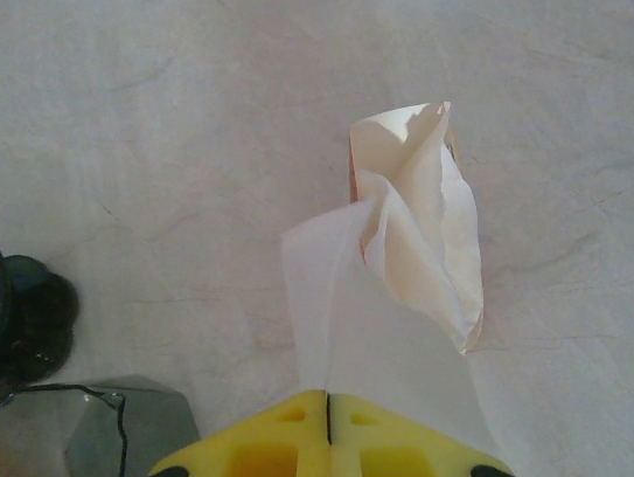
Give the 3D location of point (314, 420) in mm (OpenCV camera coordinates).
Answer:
(0, 31, 77)

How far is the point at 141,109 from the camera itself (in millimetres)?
368

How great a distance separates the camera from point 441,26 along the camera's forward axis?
1.232ft

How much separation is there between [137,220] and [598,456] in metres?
0.342

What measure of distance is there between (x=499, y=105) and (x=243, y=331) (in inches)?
9.99

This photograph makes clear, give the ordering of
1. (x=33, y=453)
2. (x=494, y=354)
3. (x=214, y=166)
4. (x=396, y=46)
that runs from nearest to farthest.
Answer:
(x=33, y=453), (x=494, y=354), (x=214, y=166), (x=396, y=46)

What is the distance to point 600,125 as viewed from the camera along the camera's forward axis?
0.339m

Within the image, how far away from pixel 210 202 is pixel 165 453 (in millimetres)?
173

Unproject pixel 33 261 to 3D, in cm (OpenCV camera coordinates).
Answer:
(-20.2, 1.6, 32.6)

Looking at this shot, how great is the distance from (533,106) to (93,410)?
350 millimetres

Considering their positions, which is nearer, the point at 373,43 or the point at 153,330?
the point at 153,330

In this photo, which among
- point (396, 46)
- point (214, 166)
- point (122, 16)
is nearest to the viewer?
point (214, 166)

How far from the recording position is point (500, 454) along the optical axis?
0.275m

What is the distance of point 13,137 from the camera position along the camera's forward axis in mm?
367

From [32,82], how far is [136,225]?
16.5cm

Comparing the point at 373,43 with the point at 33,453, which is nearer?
the point at 33,453

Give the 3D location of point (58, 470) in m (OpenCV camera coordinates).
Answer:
(-0.114, 0.103, 0.201)

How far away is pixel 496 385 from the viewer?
0.288 meters

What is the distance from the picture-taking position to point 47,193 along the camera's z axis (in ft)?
1.148

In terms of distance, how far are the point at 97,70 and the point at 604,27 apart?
415 millimetres

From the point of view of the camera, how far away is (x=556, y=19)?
1.219 feet

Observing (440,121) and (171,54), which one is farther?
(171,54)

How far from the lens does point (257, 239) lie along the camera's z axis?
0.328 metres
